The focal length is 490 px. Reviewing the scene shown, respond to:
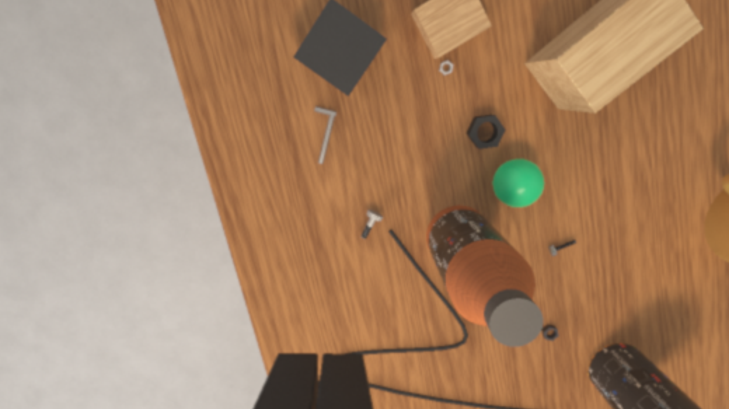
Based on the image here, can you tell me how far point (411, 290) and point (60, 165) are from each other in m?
0.962

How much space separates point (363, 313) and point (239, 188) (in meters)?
0.162

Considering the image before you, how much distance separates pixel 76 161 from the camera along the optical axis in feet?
3.482

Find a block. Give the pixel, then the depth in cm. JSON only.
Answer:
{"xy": [450, 18], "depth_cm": 37.3}

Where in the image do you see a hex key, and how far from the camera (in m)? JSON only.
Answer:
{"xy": [327, 130], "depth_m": 0.408}

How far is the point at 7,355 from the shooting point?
1.171m

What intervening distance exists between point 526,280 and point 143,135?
3.176 feet

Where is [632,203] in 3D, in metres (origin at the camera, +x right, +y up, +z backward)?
(0.233, 0.000, -0.432)

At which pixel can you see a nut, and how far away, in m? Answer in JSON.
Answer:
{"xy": [494, 137], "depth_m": 0.407}

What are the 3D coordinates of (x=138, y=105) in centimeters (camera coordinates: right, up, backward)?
(-48.9, 21.3, -103.5)

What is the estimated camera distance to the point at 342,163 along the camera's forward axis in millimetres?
419

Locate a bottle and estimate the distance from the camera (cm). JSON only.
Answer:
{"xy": [484, 275], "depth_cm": 30.3}

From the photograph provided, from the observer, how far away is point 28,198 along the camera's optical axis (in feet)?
3.540

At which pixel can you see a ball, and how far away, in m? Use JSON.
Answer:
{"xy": [518, 182], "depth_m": 0.386}

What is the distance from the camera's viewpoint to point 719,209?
422 millimetres

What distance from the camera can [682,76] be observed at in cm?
40.7

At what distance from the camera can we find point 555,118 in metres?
0.413

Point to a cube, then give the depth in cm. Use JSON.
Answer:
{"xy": [339, 46], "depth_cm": 35.0}

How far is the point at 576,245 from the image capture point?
0.440 metres
